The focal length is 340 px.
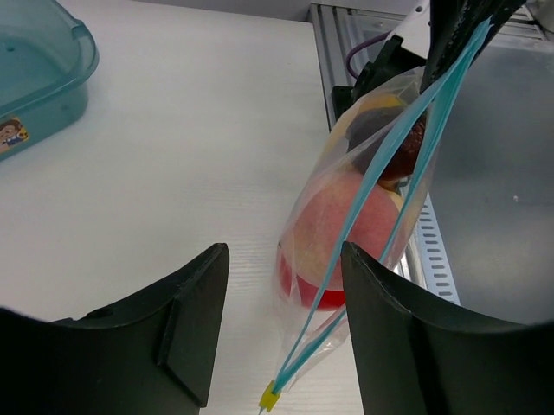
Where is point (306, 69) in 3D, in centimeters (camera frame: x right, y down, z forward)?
(4.1, -22.3, 54.1)

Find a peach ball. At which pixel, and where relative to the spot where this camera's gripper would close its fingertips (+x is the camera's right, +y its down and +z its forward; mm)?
(339, 223), offset (32, -11, 41)

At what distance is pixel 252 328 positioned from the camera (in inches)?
13.81

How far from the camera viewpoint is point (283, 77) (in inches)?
20.65

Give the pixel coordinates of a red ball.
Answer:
[311, 291]

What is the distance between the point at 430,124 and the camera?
15.4cm

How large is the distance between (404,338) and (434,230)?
0.416 metres

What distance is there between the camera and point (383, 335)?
8.4cm

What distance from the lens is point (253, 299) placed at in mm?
364

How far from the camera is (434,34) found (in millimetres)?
172

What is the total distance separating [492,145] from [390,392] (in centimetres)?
57.3

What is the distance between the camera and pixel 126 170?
0.404m

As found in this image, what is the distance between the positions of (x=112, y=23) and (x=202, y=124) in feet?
0.765

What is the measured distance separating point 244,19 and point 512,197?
0.513m

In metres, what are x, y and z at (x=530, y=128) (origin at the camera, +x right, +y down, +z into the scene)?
(0.427, -0.137, 0.574)

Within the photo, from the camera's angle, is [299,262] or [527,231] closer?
[299,262]

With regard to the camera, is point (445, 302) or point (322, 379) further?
point (322, 379)

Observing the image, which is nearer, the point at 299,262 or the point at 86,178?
the point at 299,262

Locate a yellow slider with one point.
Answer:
(270,399)

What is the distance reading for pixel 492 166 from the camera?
517mm
